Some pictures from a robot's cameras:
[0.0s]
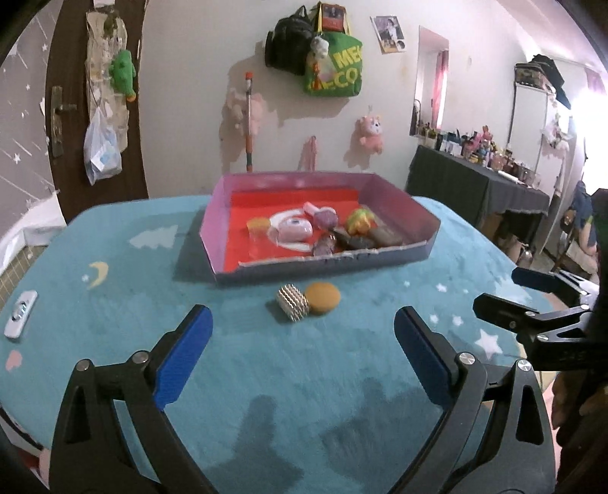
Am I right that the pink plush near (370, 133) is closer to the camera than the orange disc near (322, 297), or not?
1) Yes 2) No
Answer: 2
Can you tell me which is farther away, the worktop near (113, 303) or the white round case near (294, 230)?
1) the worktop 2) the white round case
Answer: 2
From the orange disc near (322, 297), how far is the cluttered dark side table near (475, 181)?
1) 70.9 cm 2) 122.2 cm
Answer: 2
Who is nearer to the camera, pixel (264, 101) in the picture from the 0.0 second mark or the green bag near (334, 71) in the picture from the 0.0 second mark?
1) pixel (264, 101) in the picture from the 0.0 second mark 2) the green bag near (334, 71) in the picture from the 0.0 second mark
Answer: 2
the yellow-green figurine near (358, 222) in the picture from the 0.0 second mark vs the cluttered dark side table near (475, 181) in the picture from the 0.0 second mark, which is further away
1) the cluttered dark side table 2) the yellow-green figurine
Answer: 1
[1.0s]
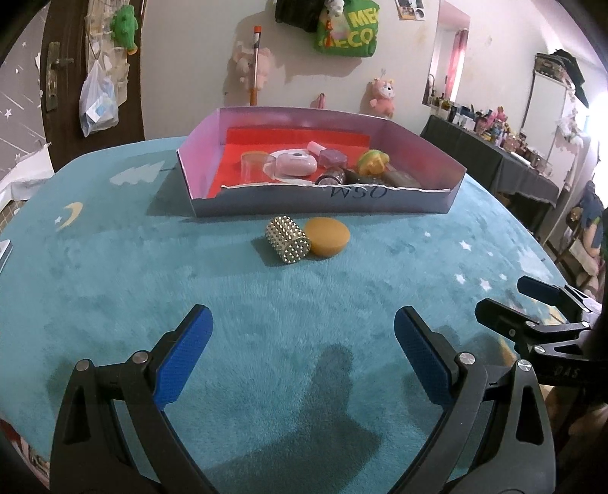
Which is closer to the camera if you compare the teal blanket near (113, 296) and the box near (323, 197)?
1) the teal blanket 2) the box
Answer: 1
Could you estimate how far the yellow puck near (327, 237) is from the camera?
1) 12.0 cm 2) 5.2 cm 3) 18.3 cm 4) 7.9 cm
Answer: 3
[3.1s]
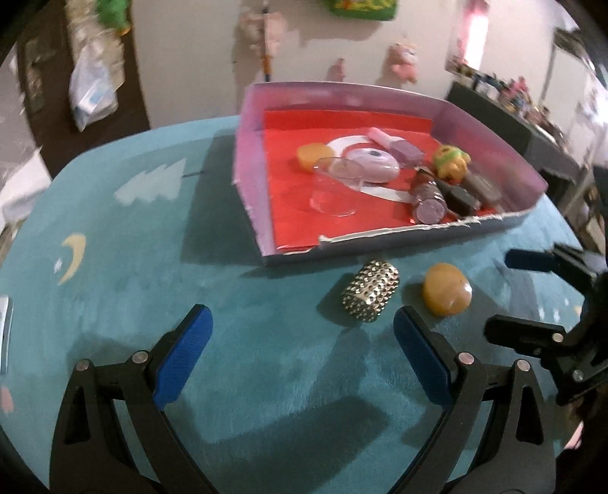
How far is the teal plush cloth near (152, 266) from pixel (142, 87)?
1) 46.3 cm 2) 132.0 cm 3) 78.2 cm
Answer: 2
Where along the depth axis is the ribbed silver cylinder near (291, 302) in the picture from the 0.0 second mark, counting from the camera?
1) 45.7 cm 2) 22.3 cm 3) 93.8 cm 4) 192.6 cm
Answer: 2
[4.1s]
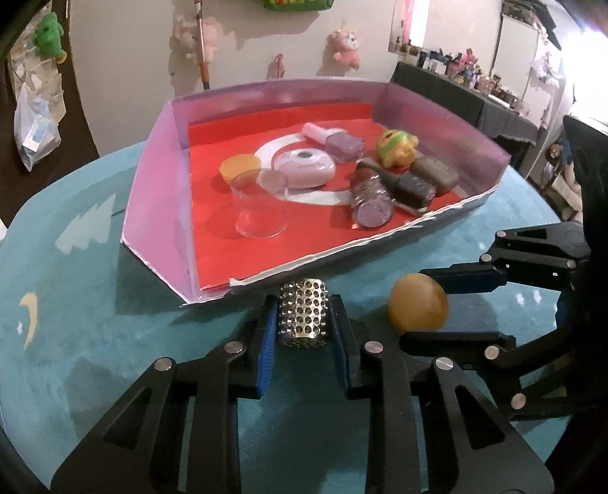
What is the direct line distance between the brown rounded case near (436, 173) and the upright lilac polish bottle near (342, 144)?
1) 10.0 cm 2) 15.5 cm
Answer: 1
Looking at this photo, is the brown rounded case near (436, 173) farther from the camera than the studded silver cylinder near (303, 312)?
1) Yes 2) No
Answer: 1
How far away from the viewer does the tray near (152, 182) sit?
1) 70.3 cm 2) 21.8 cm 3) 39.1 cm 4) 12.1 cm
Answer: 4
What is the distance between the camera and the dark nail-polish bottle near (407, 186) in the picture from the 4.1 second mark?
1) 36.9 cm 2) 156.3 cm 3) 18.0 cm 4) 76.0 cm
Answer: 3
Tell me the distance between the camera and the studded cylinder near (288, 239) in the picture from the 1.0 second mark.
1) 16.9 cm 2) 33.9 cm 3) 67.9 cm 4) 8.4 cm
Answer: 1
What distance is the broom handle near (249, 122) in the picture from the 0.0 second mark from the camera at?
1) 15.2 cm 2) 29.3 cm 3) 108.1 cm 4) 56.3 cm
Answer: 3
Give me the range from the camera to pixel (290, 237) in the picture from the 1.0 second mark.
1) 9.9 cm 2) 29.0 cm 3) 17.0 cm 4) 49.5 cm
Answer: 3
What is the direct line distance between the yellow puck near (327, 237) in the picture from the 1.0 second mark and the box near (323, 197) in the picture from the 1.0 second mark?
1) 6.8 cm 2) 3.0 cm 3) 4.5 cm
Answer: 3
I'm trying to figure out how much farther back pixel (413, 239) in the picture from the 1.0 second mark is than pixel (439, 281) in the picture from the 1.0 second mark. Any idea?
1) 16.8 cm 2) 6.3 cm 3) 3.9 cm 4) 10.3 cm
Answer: 3
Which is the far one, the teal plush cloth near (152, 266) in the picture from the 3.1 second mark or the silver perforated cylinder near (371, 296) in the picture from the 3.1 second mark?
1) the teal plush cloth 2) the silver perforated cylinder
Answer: 1
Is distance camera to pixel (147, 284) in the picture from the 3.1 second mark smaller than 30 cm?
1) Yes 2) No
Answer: 1
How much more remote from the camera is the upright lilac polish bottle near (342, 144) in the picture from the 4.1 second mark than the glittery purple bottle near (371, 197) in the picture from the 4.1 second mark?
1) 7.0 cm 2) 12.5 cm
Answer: 1
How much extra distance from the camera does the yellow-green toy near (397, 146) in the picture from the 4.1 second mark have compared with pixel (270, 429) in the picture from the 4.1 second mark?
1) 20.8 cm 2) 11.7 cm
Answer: 2
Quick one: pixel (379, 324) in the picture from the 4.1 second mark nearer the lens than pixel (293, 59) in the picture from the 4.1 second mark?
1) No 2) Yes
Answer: 2
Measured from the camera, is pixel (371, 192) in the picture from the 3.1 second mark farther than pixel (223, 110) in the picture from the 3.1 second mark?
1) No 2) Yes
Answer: 1
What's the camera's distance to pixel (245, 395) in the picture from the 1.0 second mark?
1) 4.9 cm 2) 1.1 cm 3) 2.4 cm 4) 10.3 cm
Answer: 4
